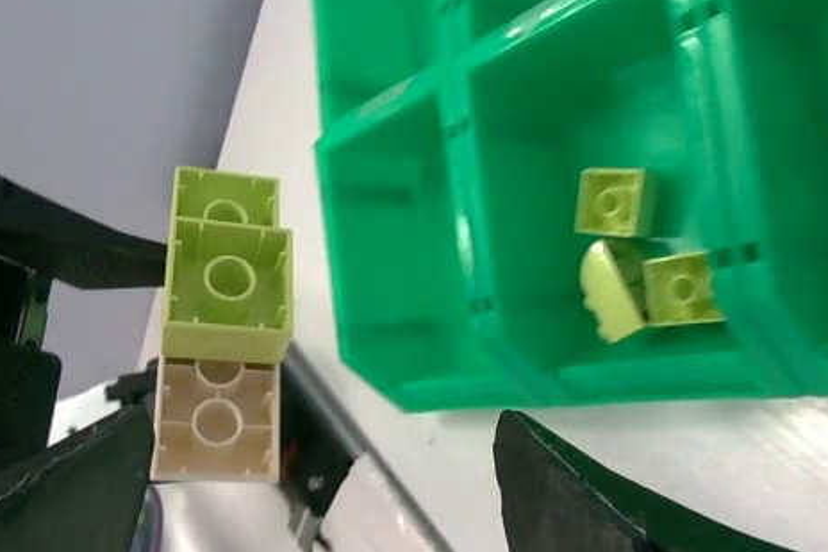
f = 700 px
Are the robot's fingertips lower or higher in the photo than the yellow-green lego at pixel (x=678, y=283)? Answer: lower
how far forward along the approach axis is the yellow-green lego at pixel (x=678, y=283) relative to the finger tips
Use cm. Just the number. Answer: 14.2
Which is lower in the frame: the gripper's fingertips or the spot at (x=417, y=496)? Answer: the spot at (x=417, y=496)
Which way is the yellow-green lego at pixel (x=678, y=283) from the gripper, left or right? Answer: right
